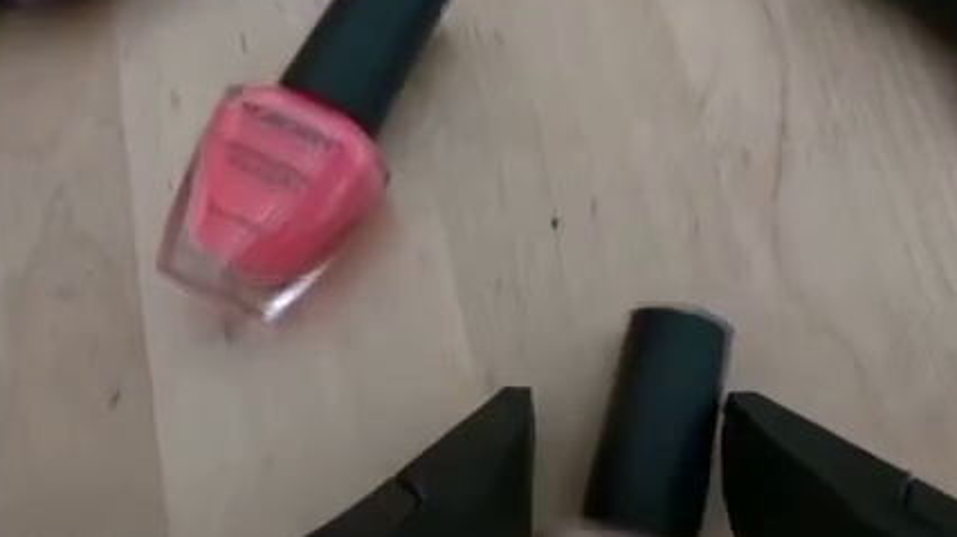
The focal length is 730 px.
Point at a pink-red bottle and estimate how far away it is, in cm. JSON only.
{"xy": [286, 178], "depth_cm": 9.8}
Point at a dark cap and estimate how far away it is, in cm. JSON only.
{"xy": [645, 499], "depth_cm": 9.3}
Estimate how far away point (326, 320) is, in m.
0.108
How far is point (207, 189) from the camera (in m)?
0.095
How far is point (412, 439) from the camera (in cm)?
10.5
